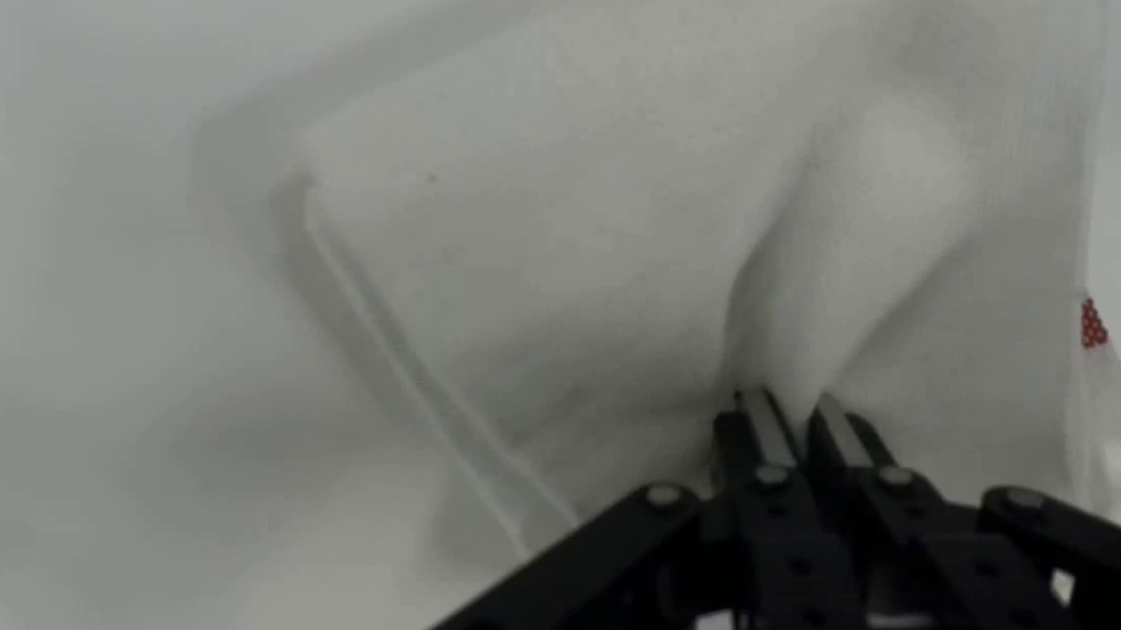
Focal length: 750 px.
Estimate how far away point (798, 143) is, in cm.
15.7
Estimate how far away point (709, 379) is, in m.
0.17
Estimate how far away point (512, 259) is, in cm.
15.2
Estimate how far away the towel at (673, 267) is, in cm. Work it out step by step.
Actual size ≈ 16.3 cm
Edge pixels: (333, 275), (1080, 259)
Apparent size = √((1080 - 333)² + (275 - 259)²) = 747 px
Distance from the camera = focal length · actual size / apparent size = 750 · 16.3 / 747 = 16.4 cm
